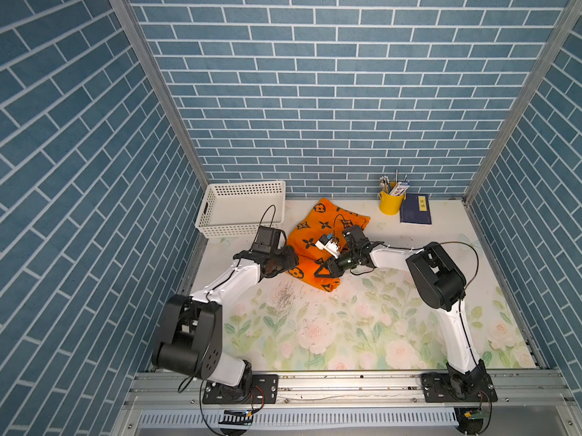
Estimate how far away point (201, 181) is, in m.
1.167
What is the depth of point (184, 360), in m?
0.436
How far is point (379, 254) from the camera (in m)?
0.760
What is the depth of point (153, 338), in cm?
85.1
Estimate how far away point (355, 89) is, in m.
0.888
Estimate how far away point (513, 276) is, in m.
0.983
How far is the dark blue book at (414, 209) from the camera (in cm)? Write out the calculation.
Edge pixels: (399, 209), (430, 209)
Real size ≈ 13.8 cm
Size in the image = 430 − 399 = 31 px
Focal length ≈ 270 px
Distance from the camera = focal length × real size / size in the image = 270 × 13.8 / 31 = 120.2 cm
